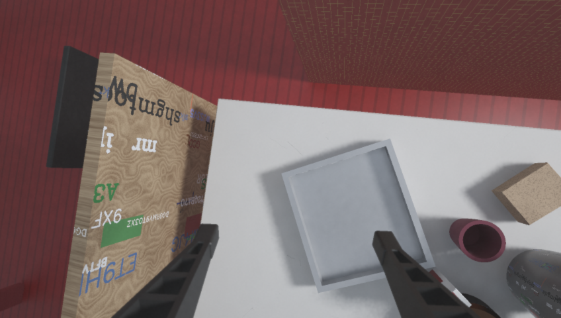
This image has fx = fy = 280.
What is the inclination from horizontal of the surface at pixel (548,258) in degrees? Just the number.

85

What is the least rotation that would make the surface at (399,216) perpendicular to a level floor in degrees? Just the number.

90

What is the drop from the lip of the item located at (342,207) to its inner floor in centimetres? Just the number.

1.6

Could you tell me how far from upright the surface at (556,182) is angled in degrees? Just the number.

90

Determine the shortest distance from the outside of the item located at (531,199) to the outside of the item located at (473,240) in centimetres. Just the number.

3.4

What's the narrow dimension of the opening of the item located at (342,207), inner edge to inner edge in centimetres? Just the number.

13.3

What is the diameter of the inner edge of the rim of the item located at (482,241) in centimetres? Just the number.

3.8

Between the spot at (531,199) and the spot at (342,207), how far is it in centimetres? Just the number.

21.2

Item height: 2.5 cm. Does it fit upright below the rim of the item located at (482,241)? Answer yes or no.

yes

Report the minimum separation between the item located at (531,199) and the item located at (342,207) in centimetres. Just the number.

9.5

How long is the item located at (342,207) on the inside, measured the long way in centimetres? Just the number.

14.8

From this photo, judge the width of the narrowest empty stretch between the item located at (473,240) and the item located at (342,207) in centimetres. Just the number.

3.0

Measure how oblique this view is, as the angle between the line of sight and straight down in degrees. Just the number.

13

